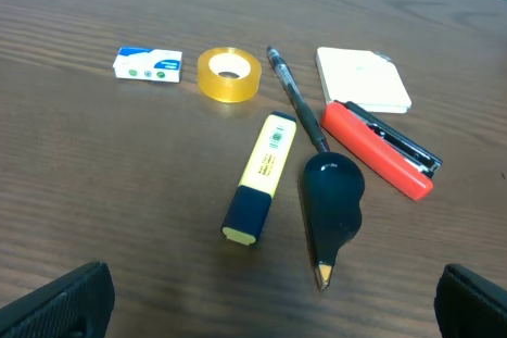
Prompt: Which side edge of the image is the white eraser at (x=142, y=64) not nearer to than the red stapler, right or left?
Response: Right

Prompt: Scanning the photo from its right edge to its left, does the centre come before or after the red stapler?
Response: After

